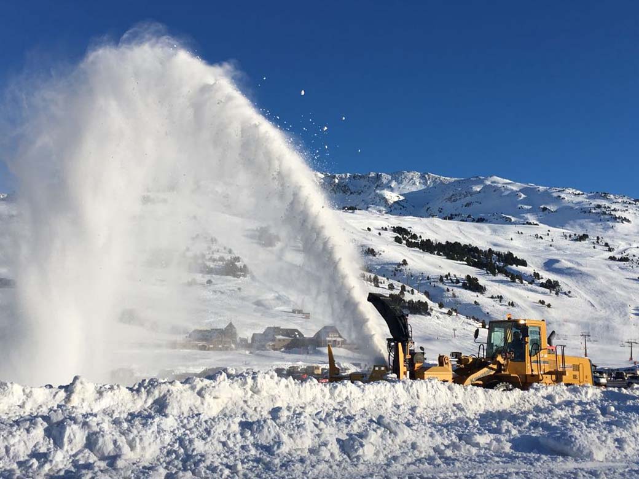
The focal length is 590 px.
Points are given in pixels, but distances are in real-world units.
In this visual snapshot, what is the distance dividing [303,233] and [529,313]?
2353 inches

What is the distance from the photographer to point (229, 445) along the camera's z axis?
8930 mm

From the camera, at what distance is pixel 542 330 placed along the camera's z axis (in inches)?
698

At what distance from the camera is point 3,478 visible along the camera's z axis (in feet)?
24.0

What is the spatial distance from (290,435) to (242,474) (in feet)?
4.81

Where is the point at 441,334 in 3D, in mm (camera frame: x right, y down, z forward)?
(11830, 9267, 56844)

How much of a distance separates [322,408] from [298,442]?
1.74 meters

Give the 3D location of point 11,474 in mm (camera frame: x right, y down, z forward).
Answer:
(-3890, 2973, 7414)

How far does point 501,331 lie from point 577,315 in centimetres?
6334

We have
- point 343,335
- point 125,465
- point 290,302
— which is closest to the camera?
point 125,465

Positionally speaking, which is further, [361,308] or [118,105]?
[118,105]

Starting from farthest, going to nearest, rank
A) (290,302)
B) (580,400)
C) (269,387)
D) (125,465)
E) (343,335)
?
1. (290,302)
2. (343,335)
3. (580,400)
4. (269,387)
5. (125,465)

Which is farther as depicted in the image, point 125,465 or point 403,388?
point 403,388

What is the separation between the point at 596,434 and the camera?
11375 millimetres

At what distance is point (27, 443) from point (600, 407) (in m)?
12.8

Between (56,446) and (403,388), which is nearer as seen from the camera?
(56,446)

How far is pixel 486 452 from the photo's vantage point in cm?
1023

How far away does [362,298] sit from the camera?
1758 centimetres

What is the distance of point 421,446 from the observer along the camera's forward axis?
9945mm

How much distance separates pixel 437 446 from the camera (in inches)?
399

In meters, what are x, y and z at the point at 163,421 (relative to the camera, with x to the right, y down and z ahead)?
(-2.43, 2.83, 9.10)

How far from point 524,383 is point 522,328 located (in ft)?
5.18

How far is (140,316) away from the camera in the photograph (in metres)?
47.7
